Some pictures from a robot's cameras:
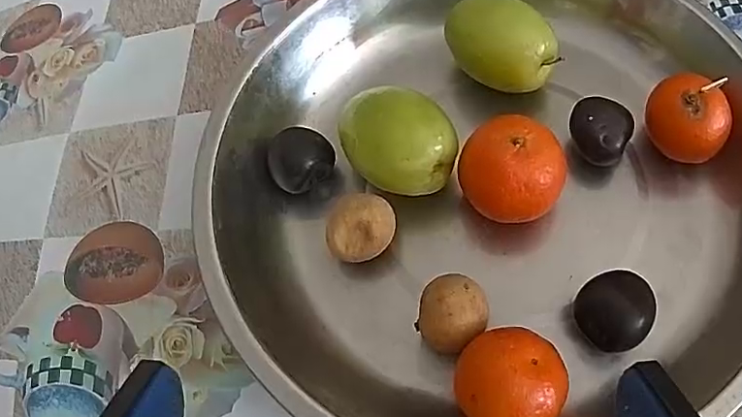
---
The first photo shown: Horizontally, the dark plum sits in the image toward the right.
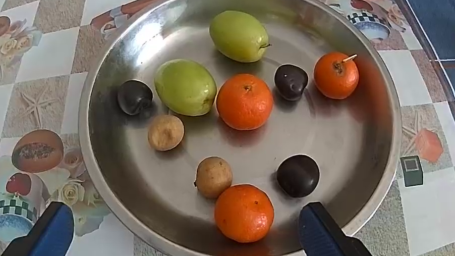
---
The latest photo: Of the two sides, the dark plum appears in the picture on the right.
